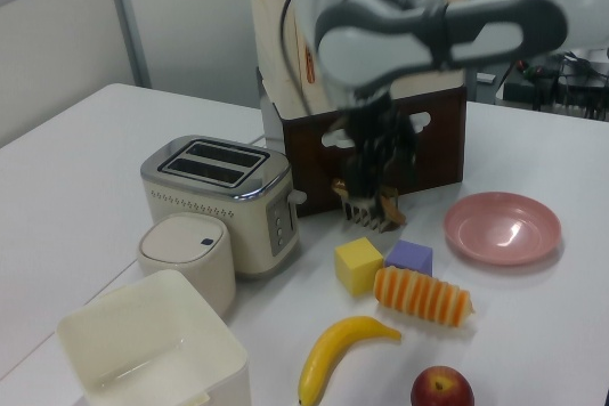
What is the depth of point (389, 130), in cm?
89.4
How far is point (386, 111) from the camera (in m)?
0.886
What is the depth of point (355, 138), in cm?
90.1
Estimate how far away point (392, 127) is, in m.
0.897
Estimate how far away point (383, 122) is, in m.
0.887
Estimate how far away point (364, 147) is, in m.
0.902
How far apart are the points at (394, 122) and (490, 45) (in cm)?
26.2
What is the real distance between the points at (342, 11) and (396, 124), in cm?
23.4
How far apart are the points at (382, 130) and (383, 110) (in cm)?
2.7
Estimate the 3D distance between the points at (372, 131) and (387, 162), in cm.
6.7
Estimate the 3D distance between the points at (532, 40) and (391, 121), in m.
0.285
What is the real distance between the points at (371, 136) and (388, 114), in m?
0.035
